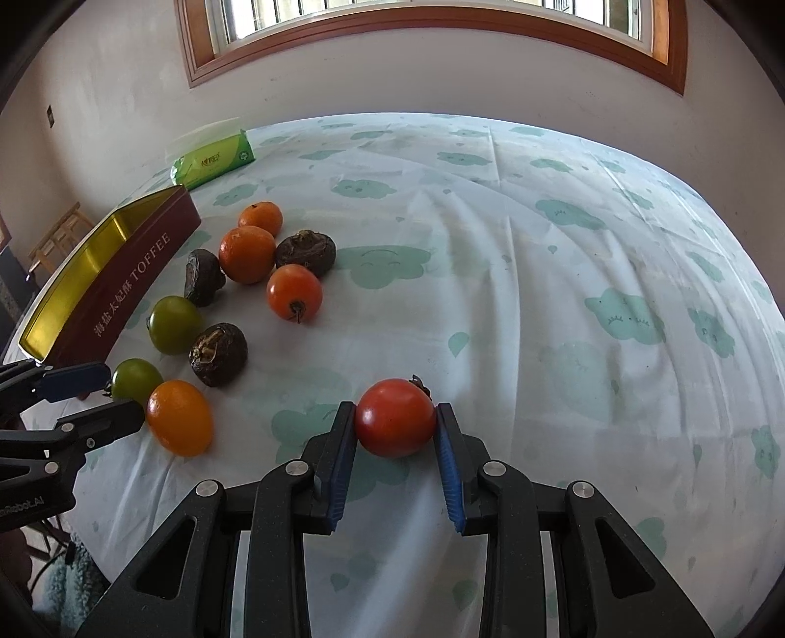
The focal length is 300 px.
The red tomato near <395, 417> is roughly 3.0 centimetres across.
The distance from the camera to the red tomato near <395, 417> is 10.3 centimetres.
